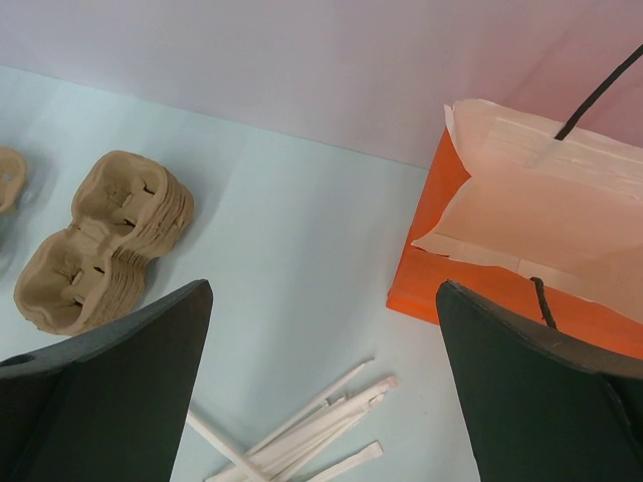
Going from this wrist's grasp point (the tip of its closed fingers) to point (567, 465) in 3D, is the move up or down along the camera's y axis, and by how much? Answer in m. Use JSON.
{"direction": "down", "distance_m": 0.025}

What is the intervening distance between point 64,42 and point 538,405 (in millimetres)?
665

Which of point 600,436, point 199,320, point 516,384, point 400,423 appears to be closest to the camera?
point 600,436

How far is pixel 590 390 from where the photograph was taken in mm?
63

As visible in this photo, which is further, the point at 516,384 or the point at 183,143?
the point at 183,143

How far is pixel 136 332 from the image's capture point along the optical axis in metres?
0.093

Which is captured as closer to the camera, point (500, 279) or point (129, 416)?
point (129, 416)

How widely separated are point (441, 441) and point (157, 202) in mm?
408

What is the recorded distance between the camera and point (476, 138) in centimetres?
27.6

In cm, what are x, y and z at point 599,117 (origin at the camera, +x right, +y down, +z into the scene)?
(24.9, -11.4, 35.4)

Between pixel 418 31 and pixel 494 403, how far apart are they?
0.323m

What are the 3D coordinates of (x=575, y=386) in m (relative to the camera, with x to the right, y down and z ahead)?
(0.043, 0.025, 0.067)

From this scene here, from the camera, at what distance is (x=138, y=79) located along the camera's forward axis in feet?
1.811

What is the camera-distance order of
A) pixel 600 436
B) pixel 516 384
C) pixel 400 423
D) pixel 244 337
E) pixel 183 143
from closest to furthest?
1. pixel 600 436
2. pixel 516 384
3. pixel 400 423
4. pixel 244 337
5. pixel 183 143

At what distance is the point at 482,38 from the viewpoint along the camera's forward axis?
0.319 m

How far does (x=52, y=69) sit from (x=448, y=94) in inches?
23.70

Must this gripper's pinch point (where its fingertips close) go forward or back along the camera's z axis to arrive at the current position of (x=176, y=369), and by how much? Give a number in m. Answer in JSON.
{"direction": "back", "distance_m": 0.033}

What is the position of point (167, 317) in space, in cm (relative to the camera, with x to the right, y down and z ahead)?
(-4.5, 2.1, 11.0)

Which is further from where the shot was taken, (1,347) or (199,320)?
(1,347)

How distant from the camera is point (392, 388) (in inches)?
17.63

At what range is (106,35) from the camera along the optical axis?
0.476 metres

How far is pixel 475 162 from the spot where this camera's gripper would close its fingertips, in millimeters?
210

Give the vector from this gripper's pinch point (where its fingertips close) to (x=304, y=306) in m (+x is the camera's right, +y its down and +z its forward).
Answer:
(-0.025, 0.061, 0.336)

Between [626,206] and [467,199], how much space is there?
0.122m

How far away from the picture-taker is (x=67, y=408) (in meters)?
0.068

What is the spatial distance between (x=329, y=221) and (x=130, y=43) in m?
0.329

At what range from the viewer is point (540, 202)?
0.329m
